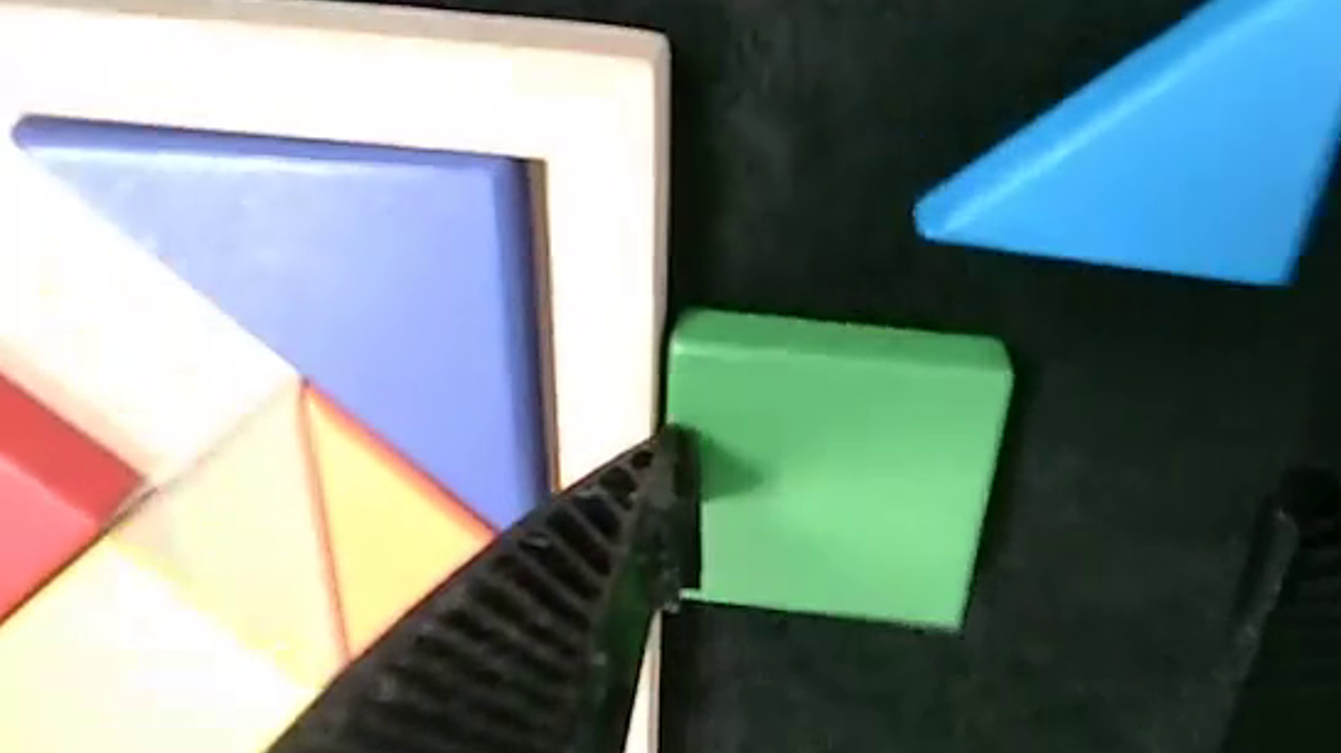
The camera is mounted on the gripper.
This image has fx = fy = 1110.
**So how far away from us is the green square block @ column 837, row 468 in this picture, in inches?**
Roughly 4.8 inches

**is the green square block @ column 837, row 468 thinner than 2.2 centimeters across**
No

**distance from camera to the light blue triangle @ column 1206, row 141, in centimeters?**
Roughly 9.8 centimeters

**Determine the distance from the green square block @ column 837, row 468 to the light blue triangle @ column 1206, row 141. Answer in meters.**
Roughly 0.051 meters

